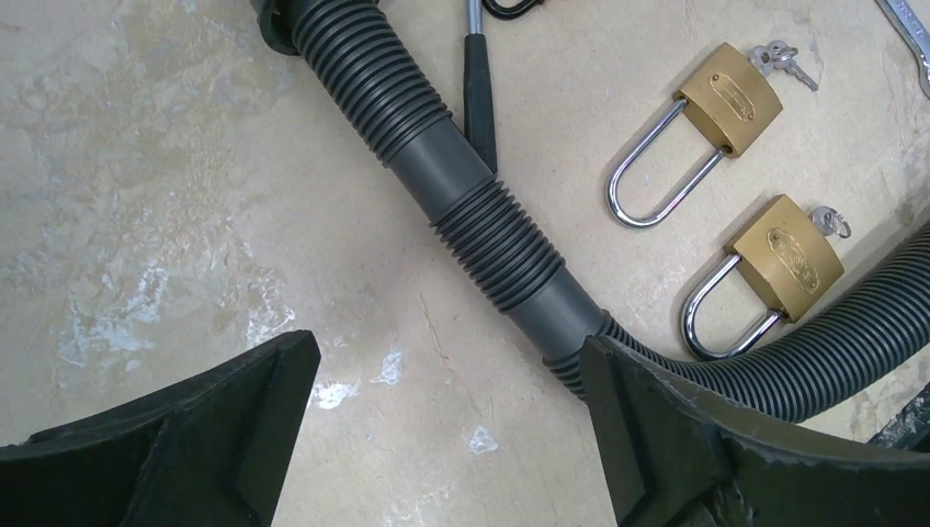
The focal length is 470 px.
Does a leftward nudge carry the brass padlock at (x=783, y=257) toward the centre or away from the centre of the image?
toward the centre
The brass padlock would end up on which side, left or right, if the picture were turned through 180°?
left
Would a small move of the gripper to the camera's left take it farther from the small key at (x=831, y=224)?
yes
